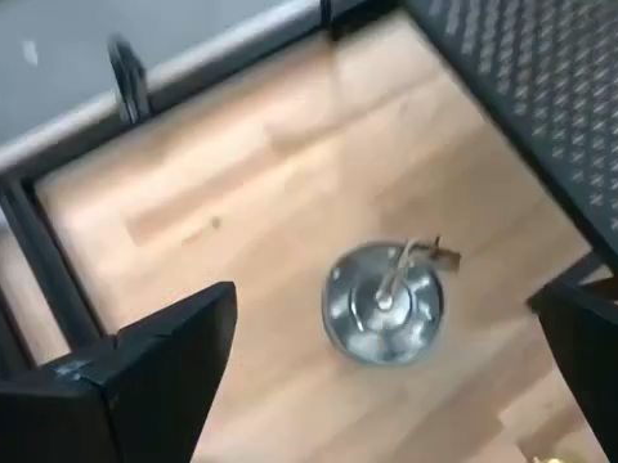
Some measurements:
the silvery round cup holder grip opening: 0.09 meters
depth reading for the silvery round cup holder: 0.31 meters
